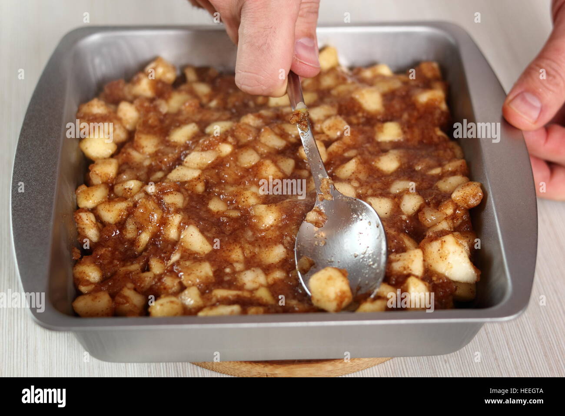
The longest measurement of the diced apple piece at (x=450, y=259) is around 3.0 centimetres.
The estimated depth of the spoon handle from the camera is 44.9 centimetres.
